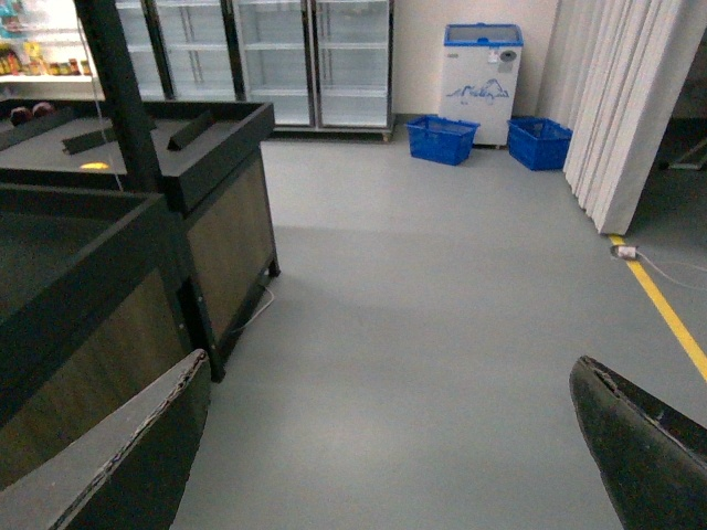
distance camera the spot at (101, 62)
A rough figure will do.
84 cm
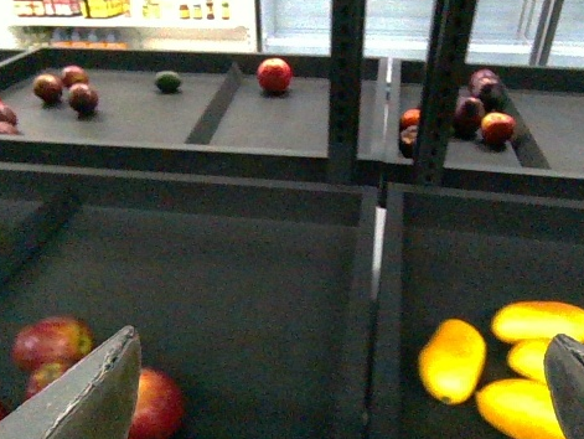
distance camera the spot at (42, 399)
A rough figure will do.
7 cm
